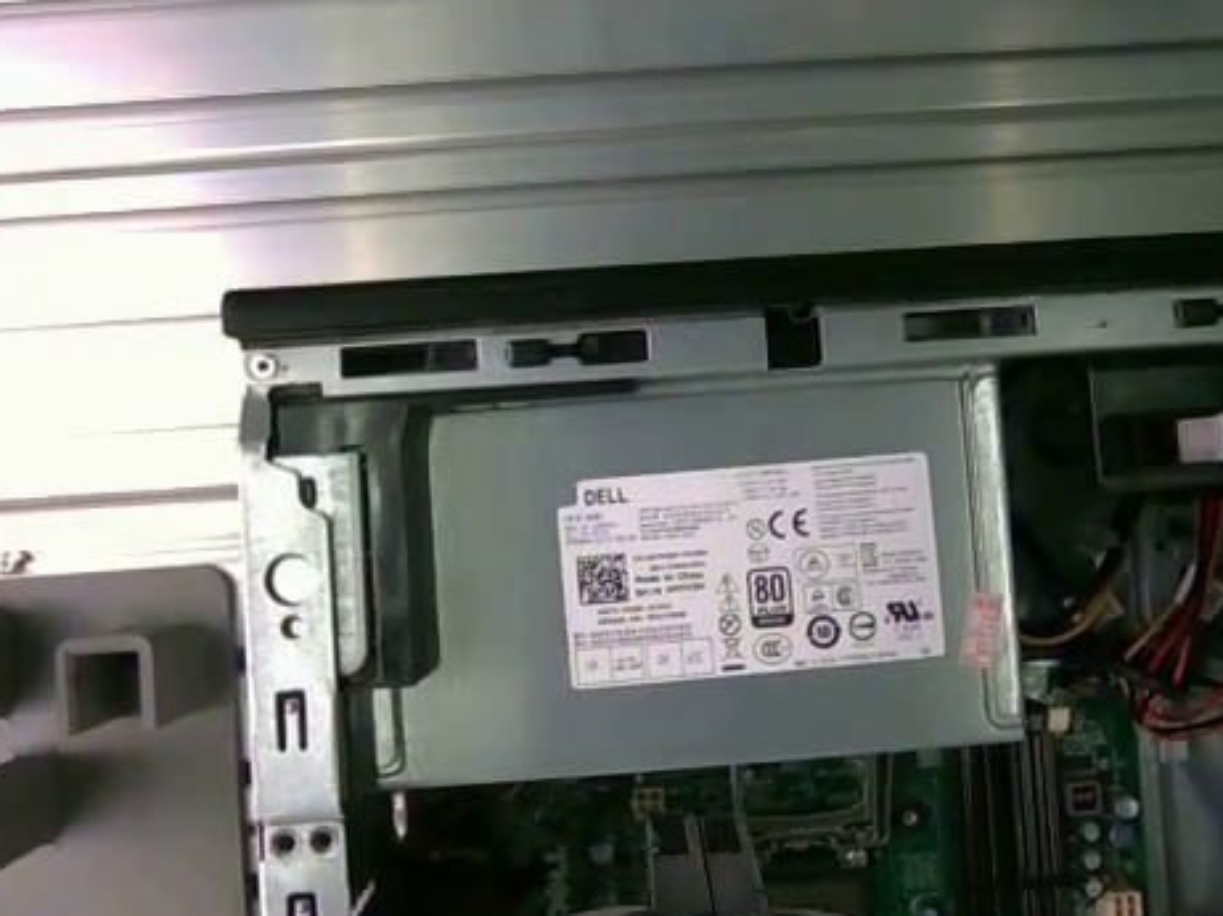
Before I do anything, I need to know how wide the white sticker located at (737, 570) is. Answer in mm. 42
From the camera, how far is the white sticker located at (737, 570), in mm? 216
Could you tell me how long the white sticker located at (737, 570) is in the real world, in mm? 77
